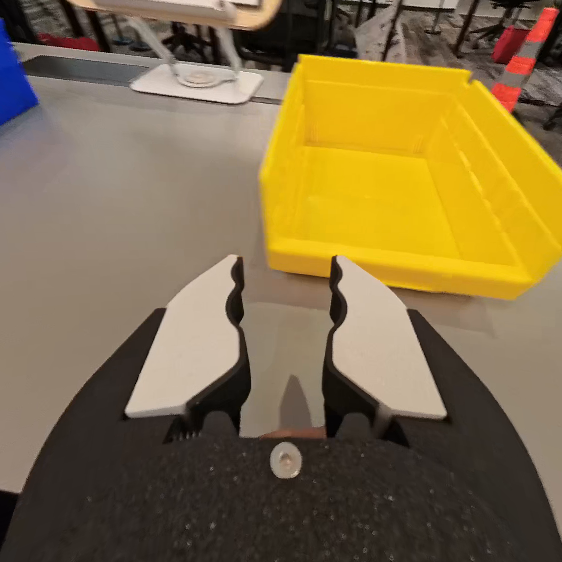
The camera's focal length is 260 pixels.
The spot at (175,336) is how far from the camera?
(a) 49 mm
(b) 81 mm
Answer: b
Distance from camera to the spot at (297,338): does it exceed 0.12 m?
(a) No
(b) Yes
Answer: b
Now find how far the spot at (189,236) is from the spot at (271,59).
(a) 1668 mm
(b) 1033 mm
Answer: a
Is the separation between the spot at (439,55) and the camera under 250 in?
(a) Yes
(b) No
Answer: a
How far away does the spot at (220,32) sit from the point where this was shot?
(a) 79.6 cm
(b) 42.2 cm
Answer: b
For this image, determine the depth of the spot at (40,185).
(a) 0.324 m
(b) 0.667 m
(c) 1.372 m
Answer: a
